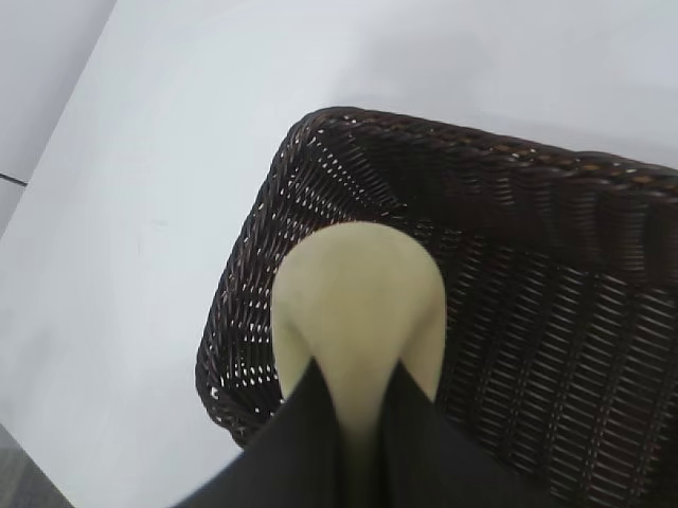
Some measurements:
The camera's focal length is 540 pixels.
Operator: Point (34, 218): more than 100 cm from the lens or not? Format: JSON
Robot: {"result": false}
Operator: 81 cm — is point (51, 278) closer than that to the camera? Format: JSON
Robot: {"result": true}
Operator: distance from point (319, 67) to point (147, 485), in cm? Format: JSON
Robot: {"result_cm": 37.8}
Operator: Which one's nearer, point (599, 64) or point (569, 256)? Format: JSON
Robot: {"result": "point (569, 256)"}
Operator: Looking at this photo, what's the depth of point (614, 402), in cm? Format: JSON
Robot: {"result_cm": 29.5}
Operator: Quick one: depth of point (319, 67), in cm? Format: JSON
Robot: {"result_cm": 48.8}
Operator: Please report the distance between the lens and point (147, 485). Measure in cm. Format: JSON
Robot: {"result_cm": 43.4}
